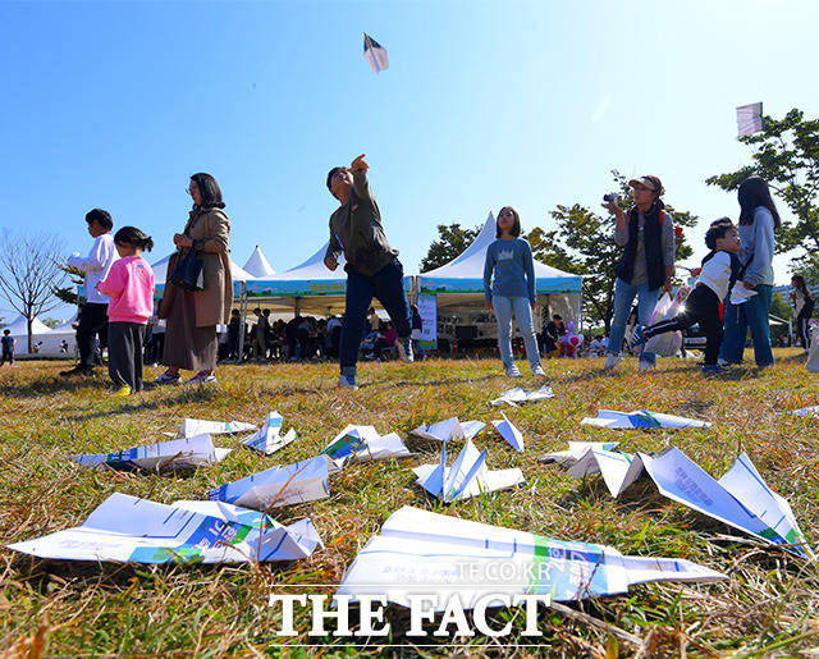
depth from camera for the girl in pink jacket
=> The camera is 4.01 meters from the girl in pink jacket.
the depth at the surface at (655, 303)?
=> Maybe 4.87 meters.
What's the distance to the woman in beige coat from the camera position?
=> The camera is 4.28 meters from the woman in beige coat.
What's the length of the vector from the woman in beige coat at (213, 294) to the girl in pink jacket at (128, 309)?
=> Around 0.59 meters, point to point.
